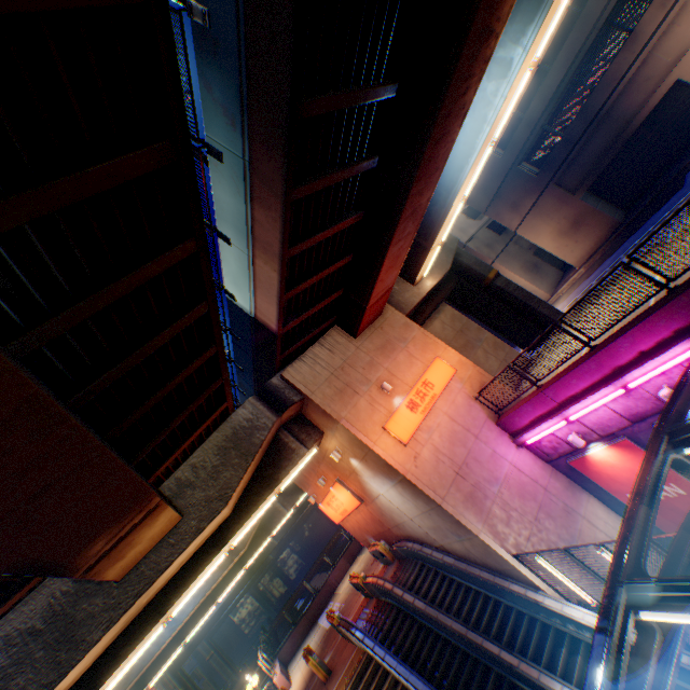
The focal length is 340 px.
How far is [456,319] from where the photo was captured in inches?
844

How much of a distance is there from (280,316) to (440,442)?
7.70 m

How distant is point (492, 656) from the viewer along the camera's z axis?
33.6 ft

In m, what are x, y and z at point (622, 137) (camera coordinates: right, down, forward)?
(17.64, -13.19, 21.92)

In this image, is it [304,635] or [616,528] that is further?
[304,635]

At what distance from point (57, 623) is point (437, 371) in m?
14.3

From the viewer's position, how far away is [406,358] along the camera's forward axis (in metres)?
15.3

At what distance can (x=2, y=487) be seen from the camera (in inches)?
171

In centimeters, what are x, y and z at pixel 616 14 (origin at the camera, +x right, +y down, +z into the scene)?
(1562, -1904, 1988)

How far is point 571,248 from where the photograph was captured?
2738 centimetres

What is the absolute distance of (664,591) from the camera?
384cm

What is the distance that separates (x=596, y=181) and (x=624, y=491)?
932 inches

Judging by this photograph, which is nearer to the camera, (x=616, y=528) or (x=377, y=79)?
(x=377, y=79)

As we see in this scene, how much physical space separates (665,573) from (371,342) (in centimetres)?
1167

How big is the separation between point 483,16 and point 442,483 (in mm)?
12808

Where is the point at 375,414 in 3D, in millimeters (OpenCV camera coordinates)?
(1196, 2707, 13430)

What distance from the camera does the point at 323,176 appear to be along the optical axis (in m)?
8.59

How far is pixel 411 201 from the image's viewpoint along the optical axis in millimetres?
10125

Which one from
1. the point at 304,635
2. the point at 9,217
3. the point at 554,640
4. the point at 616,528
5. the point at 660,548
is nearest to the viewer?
the point at 9,217

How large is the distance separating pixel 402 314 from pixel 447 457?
725 cm

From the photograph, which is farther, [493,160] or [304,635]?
[493,160]

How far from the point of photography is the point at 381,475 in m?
13.6

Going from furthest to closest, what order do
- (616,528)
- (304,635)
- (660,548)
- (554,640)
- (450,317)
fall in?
(304,635) → (450,317) → (616,528) → (554,640) → (660,548)
